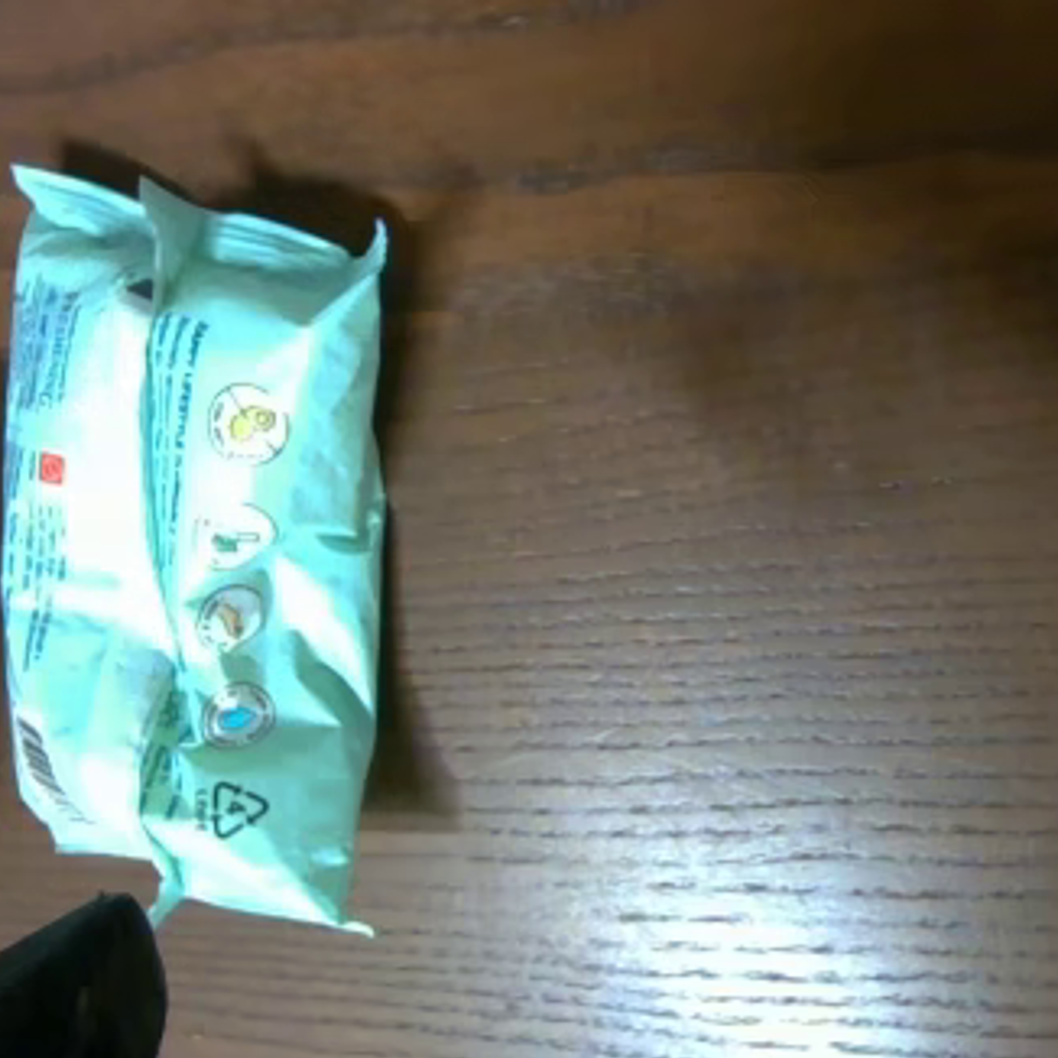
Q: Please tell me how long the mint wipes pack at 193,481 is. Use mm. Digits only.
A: 120
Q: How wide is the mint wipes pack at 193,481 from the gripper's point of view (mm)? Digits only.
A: 65
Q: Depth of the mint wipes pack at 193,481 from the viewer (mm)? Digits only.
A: 167
